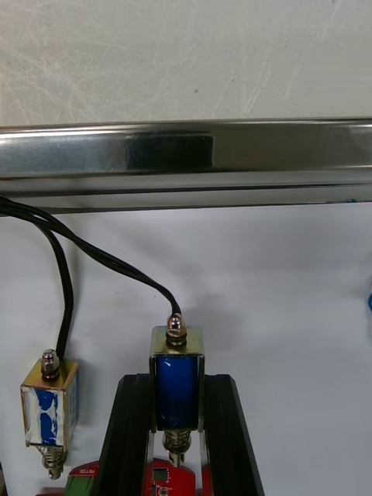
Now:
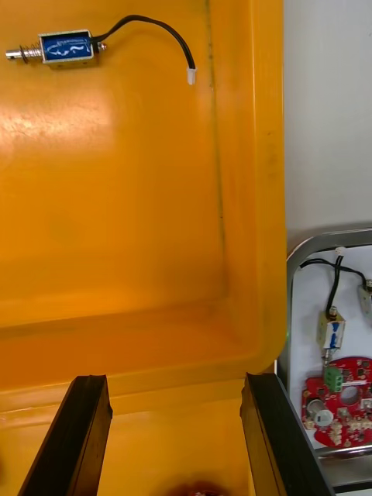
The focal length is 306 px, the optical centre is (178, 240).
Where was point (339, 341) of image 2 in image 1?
[59, 432]
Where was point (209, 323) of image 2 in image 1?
out of view
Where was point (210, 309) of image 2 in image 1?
out of view
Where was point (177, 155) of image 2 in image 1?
out of view
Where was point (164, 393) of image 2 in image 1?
out of view
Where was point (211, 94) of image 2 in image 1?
out of view
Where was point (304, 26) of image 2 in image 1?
out of view
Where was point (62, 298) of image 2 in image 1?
out of view
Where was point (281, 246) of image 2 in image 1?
out of view
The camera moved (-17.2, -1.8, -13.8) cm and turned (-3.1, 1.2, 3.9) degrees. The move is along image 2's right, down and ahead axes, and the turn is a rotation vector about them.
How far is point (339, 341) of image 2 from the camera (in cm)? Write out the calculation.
Match in image 1: (59, 432)
Lens distortion: small
Corrected for the turn = (59, 432) rotated by (3.1, -1.2, -3.9) degrees = (68, 419)
Parallax in x = 68 - 339 = -271 px
Pixels from centre = 68 - 178 = -110 px
Depth = (focal length × move right - pixels from centre × move ahead) / parallax = (306 × (-17.2) - (-110) × (-13.8)) / (-271) = (-5263.2 - 1518) / (-271) = -6781.2 / (-271) = 25.0 cm
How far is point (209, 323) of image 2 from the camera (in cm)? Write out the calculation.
Match in image 1: out of view, so can't triangulate
Depth by eye ≈ 21.9 cm
